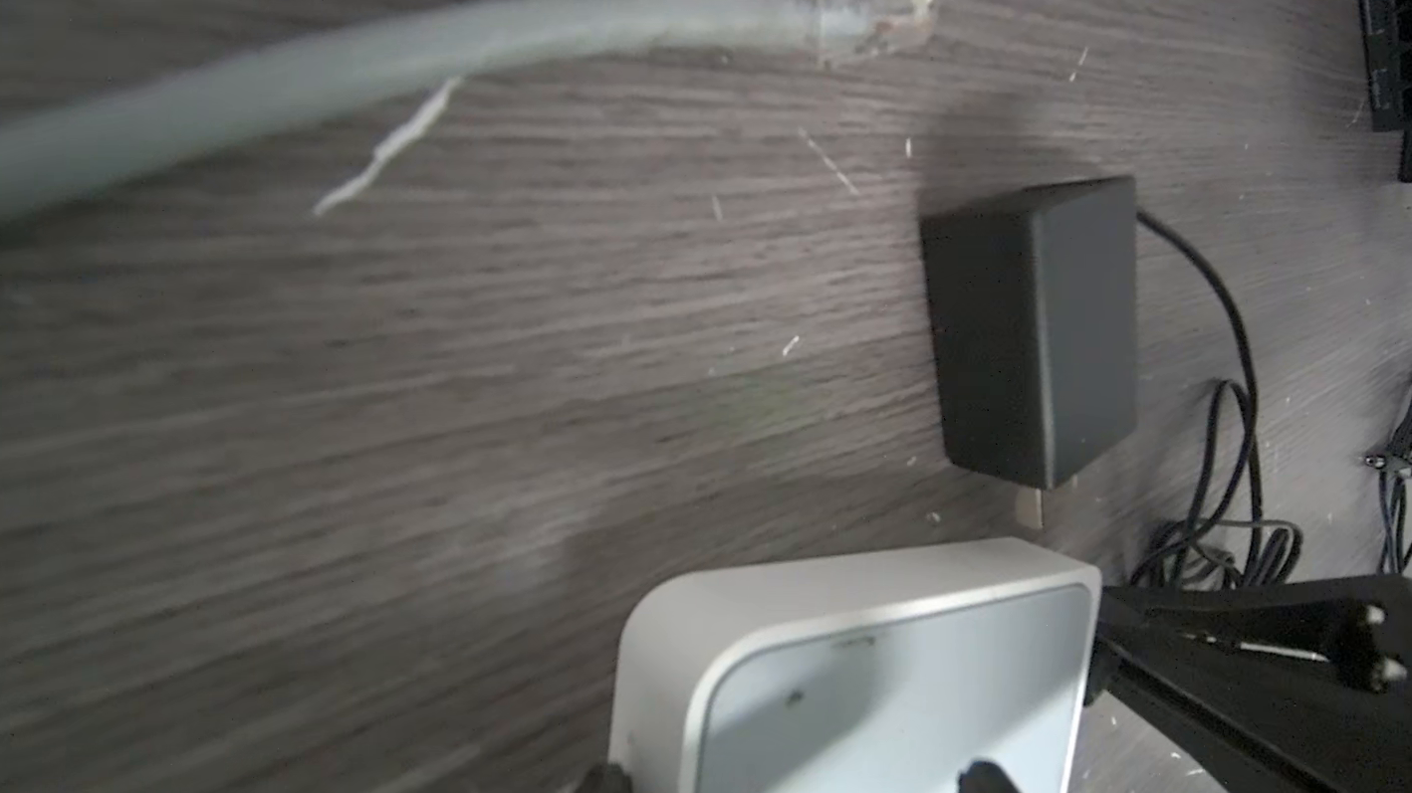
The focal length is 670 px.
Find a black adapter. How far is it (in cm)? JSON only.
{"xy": [1036, 254], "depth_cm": 11.2}
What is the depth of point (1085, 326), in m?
0.123
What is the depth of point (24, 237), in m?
0.061
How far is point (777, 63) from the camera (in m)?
0.105
